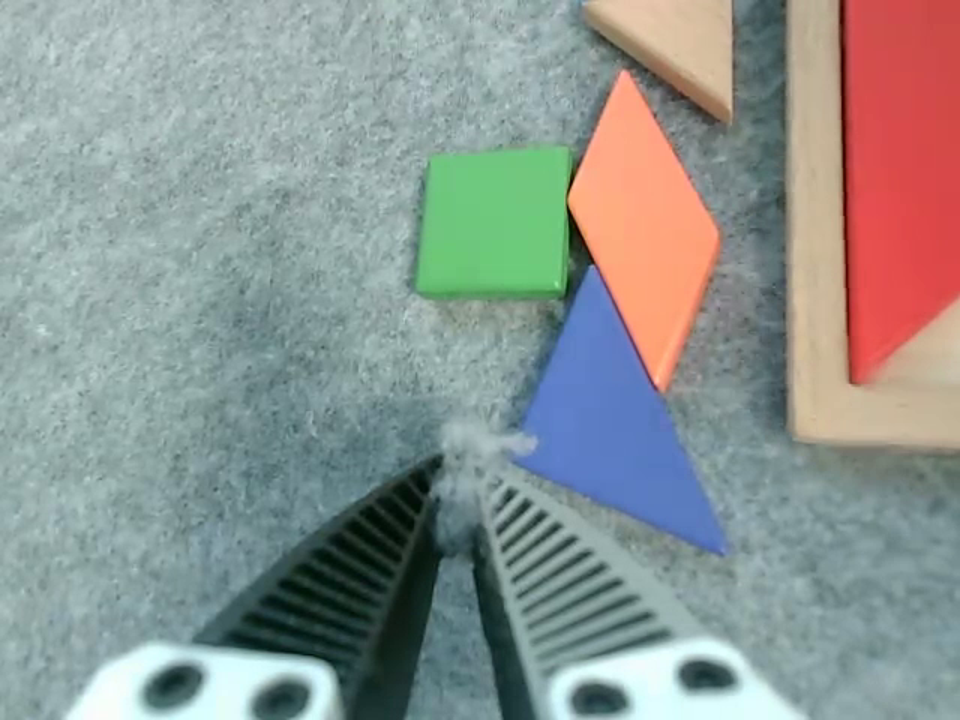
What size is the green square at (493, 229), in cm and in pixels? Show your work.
Actual size ≈ 3.6 cm
Edge pixels: (493, 152), (493, 296)
Size in the image = 296 - 152 = 144 px
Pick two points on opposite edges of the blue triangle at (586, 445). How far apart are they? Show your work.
Actual size ≈ 3.0 cm
Edge pixels: (535, 472), (665, 406)
Size in the image = √((665 - 535)² + (472 - 406)²) = 146 px
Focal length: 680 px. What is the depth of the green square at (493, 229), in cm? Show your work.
Distance = focal length · actual size / size in the image = 680 · 3.6 / 144 = 17.0 cm
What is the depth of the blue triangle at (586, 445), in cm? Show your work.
Distance = focal length · actual size / size in the image = 680 · 3.0 / 146 = 14.0 cm
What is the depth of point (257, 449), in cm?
18.0
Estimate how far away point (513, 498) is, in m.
0.11
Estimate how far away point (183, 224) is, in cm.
20.7
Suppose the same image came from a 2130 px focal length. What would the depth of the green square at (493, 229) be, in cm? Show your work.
Distance = focal length · actual size / size in the image = 2130 · 3.6 / 144 = 53.2 cm
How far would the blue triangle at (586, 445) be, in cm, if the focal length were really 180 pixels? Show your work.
Distance = focal length · actual size / size in the image = 180 · 3.0 / 146 = 3.7 cm
